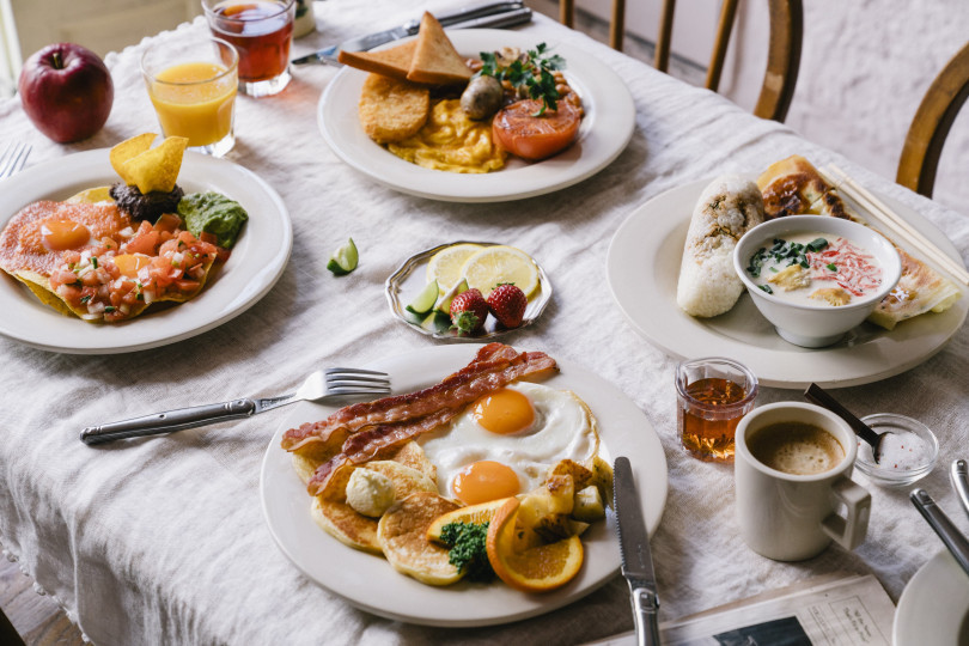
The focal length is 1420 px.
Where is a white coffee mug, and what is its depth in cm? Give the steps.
Position in the image: (798, 497)
Edge pixels: (772, 404), (816, 554)
Size in pixels = sqrt((816 - 772)**2 + (554 - 404)**2) = 156 px
Physical size ~ 9.4 cm
Distance = focal length * physical size / size in pixels = 1420 * 9.4 / 156 = 85.6 cm
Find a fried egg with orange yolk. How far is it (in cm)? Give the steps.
Position in the image: (510, 442)
Edge pixels: (438, 468), (591, 413)
Size in pixels = sqrt((591 - 438)**2 + (468 - 413)**2) = 163 px
Physical size ~ 10.8 cm
Distance = focal length * physical size / size in pixels = 1420 * 10.8 / 163 = 94.1 cm
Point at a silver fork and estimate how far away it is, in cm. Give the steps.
Position in the image: (243, 407)
Edge pixels: (80, 438), (389, 378)
Size in pixels = sqrt((389 - 80)**2 + (438 - 378)**2) = 315 px
Physical size ~ 21.7 cm
Distance = focal length * physical size / size in pixels = 1420 * 21.7 / 315 = 97.8 cm
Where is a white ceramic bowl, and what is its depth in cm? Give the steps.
Position in the image: (818, 315)
Edge pixels: (742, 280), (897, 280)
Size in pixels = 897 - 742 = 155 px
Physical size ~ 11.0 cm
Distance = focal length * physical size / size in pixels = 1420 * 11.0 / 155 = 100.8 cm
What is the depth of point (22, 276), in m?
1.087
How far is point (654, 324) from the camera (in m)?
1.035
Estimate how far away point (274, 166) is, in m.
1.287
